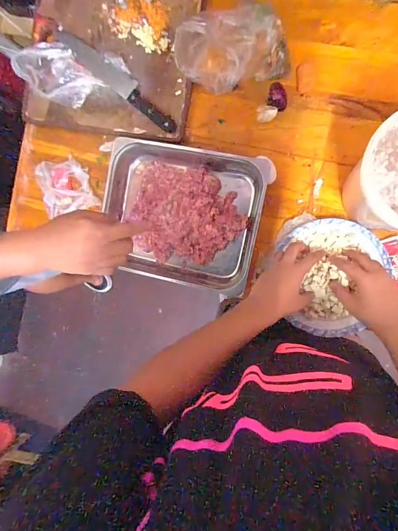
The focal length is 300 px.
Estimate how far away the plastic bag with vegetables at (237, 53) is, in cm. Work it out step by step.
Edge pixels: (175, 61), (283, 32)
Actual size across the line of sight ≈ 20.0 cm
Size in pixels = √((283 - 175)² + (61 - 32)²) = 112 px
Distance = focal length · actual size / size in pixels = 300 · 20.0 / 112 = 53.6 cm
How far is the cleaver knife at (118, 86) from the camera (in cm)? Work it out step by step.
Edge pixels: (55, 32), (177, 128)
Actual size across the line of sight ≈ 31.5 cm
Size in pixels = √((177 - 55)² + (128 - 32)²) = 155 px
Distance = focal length · actual size / size in pixels = 300 · 31.5 / 155 = 61.0 cm
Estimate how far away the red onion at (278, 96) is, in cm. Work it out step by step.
Edge pixels: (277, 81), (278, 111)
Actual size across the line of sight ≈ 5.7 cm
Size in pixels = √((278 - 277)² + (111 - 81)²) = 30 px
Distance = focal length · actual size / size in pixels = 300 · 5.7 / 30 = 57.0 cm
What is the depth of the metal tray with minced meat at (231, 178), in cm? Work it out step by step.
Edge pixels: (104, 190), (258, 227)
Actual size across the line of sight ≈ 31.6 cm
Size in pixels = √((258 - 104)² + (227 - 190)²) = 158 px
Distance = focal length · actual size / size in pixels = 300 · 31.6 / 158 = 60.0 cm
